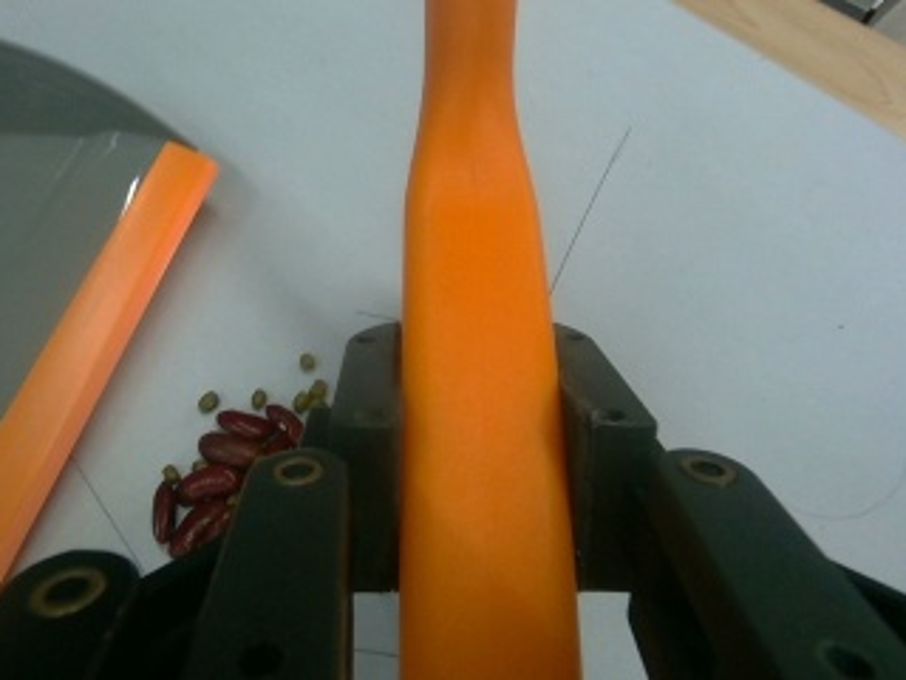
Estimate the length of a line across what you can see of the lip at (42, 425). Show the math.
Physical size ~ 1.9 cm
Endpoints: (10, 407), (76, 445)
Apparent size = sqrt((76 - 10)**2 + (445 - 407)**2) = 76 px
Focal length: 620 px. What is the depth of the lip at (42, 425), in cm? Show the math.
Distance from the camera = focal length * physical size / apparent size = 620 * 1.9 / 76 = 15.5 cm
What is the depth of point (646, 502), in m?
0.073
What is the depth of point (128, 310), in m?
0.172
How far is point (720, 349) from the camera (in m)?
0.188
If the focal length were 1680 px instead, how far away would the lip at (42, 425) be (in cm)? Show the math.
Distance from the camera = focal length * physical size / apparent size = 1680 * 1.9 / 76 = 42.0 cm
